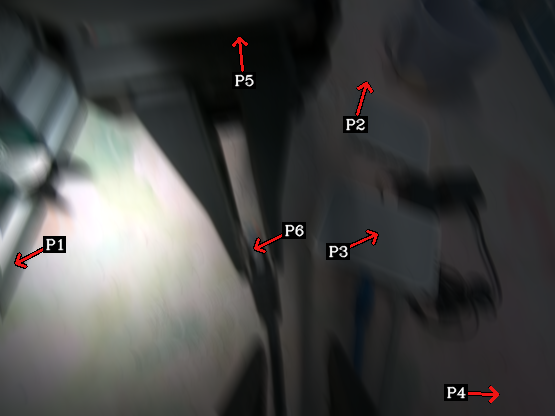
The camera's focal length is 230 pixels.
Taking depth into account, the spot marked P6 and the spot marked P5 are 73 mm apart.
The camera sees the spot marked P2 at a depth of 321 mm.
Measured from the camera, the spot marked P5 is 80 mm away.
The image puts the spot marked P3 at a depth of 196 mm.
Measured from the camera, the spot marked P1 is 166 mm away.
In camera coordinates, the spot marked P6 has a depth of 105 mm.
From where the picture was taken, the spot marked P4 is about 195 mm away.
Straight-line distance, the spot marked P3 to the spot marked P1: 260 mm.
